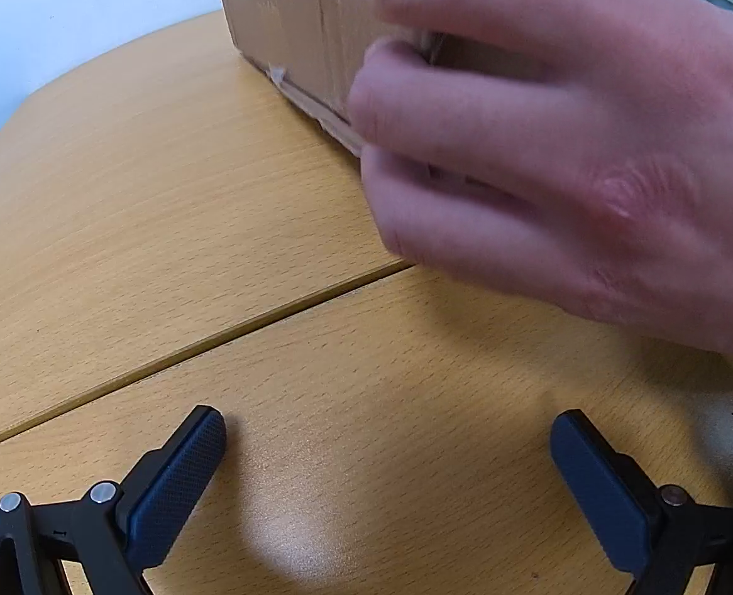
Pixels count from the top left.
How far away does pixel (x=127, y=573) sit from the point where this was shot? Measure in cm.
Approximately 4.4cm.
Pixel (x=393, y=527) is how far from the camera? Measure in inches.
3.9in, roughly.
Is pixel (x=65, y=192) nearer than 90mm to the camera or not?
no
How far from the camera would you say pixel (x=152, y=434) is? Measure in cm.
11.6cm.
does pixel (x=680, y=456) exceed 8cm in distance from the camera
yes
